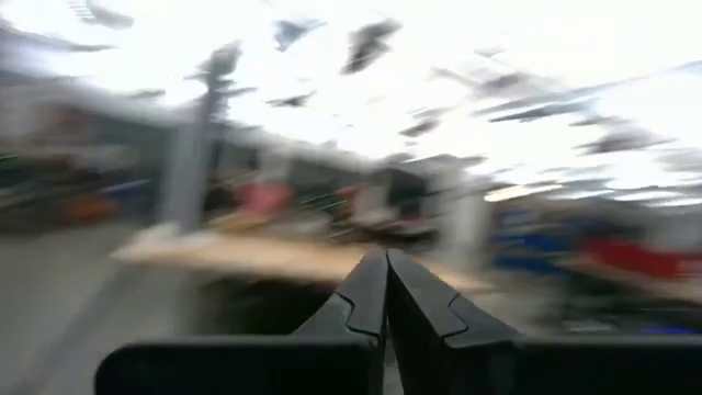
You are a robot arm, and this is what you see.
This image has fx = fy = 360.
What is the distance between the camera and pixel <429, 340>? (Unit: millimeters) 66 millimetres
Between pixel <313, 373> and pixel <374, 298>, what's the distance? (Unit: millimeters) 38 millimetres
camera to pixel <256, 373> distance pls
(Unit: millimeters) 35 millimetres
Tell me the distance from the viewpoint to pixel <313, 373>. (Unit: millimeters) 35 millimetres
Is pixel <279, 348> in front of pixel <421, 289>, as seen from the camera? Yes
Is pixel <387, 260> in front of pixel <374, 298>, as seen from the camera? No
